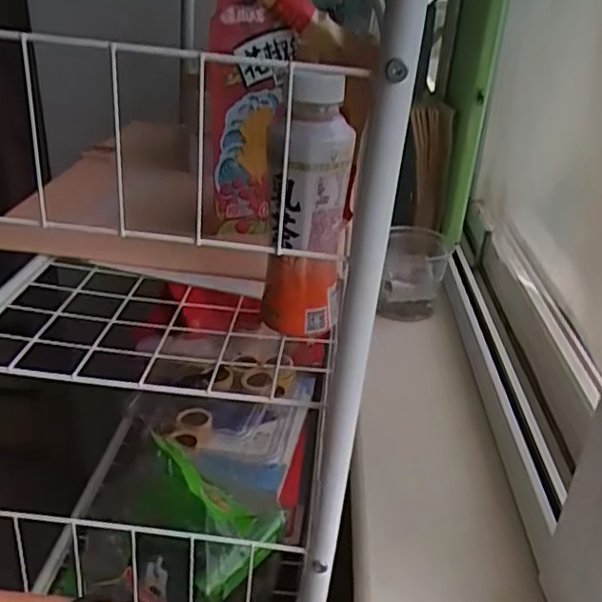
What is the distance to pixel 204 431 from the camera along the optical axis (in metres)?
0.694

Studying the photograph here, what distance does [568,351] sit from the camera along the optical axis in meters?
0.684

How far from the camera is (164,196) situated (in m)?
0.748

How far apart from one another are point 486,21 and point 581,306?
36.6 cm

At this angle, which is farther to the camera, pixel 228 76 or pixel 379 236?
pixel 228 76

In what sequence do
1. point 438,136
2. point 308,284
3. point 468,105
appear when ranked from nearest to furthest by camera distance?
point 308,284 < point 468,105 < point 438,136

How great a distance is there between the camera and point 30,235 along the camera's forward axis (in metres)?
0.504

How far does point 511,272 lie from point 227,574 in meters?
0.540

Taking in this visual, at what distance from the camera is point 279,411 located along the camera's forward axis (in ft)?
2.471

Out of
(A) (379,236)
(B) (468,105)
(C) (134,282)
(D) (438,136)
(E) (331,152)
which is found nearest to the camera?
(A) (379,236)

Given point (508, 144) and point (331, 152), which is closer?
point (331, 152)

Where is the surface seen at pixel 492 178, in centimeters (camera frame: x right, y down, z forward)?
(29.9, -19.1, 100.0)

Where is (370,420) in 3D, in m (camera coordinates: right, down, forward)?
(0.077, 0.133, 0.715)

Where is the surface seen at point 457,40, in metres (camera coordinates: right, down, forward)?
(0.226, -0.376, 0.927)

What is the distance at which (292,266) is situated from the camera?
0.439 meters

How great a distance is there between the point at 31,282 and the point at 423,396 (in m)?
0.477

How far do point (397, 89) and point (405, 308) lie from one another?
1.956 ft

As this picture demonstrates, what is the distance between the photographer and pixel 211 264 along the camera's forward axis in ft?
1.710

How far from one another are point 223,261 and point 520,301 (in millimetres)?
461

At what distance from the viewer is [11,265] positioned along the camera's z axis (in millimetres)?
554

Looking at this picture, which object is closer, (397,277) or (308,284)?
(308,284)

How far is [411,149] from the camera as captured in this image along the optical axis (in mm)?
935

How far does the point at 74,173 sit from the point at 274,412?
1.179 ft
